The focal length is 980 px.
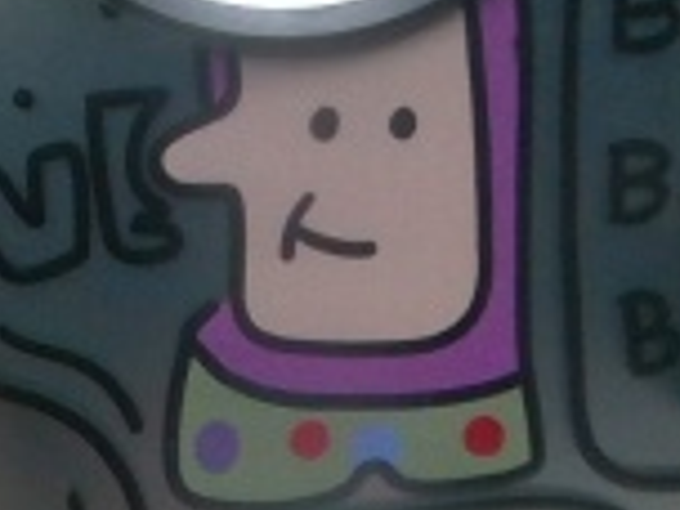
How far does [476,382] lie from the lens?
0.080m

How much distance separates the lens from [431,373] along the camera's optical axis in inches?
3.12

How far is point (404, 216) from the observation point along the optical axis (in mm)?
76

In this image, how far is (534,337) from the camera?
0.260 feet

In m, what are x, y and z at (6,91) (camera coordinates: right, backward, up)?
(-0.025, -0.070, 0.012)

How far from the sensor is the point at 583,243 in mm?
78

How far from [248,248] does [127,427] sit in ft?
0.058

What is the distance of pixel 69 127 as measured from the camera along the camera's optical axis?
71 millimetres

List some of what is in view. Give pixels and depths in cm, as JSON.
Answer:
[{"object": "case", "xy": [301, 288], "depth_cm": 7.6}]

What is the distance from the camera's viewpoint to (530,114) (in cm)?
7.5

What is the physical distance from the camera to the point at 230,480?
80 millimetres

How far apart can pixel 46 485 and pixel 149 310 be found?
0.017 metres

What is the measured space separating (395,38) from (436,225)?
0.015 metres

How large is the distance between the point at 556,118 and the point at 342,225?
18 mm

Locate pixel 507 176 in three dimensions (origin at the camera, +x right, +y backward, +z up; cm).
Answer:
(1.2, -7.6, 0.6)
